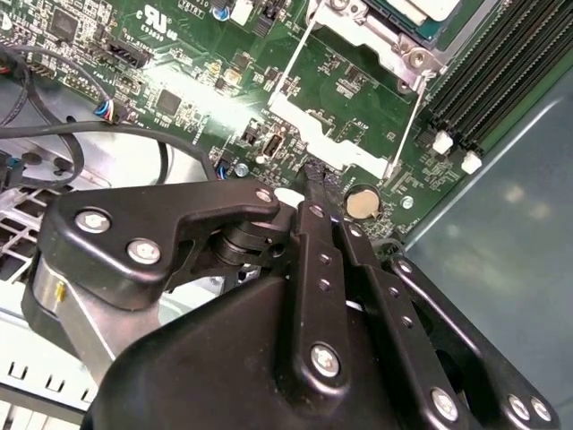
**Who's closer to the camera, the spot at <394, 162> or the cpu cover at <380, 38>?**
cpu cover at <380, 38>

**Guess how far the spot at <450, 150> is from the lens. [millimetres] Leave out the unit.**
182

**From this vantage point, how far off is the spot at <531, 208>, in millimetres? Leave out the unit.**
175

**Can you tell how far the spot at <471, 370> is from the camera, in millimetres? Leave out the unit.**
93

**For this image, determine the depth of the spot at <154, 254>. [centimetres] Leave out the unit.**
7.1

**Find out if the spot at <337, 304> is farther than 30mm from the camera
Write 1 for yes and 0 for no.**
1

